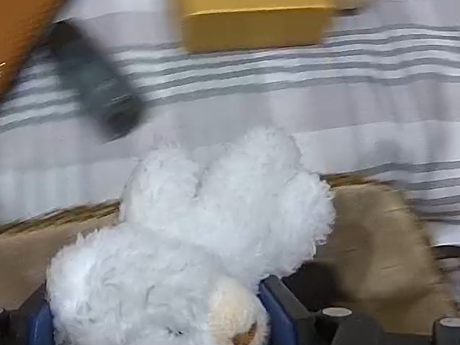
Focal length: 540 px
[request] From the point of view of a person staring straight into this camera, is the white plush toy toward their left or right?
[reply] right
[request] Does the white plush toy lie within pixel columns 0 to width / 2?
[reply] yes
